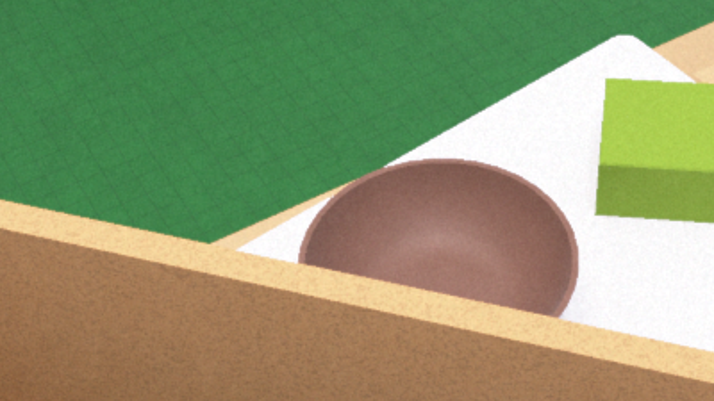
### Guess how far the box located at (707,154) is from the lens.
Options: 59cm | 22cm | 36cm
59cm

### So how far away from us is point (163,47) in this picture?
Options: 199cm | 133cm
199cm

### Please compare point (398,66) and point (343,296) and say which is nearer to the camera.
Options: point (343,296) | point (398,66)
point (343,296)

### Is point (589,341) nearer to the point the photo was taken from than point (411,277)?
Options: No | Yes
Yes

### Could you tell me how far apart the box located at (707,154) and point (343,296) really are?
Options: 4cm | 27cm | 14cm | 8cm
27cm

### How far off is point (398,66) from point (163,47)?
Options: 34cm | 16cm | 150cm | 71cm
34cm

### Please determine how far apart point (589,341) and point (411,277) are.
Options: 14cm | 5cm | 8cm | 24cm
24cm

